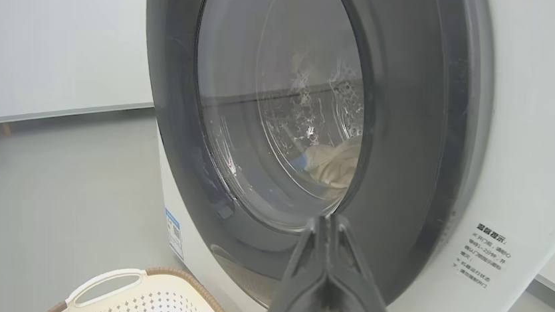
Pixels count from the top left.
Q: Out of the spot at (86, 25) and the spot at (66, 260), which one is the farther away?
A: The spot at (86, 25).
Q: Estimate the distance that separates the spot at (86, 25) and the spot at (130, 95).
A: Approximately 294 millimeters.
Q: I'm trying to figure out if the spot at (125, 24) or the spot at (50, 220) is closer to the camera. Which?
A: The spot at (50, 220).
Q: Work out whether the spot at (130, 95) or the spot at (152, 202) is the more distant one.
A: The spot at (130, 95).
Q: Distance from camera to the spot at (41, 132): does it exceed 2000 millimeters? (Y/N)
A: N.
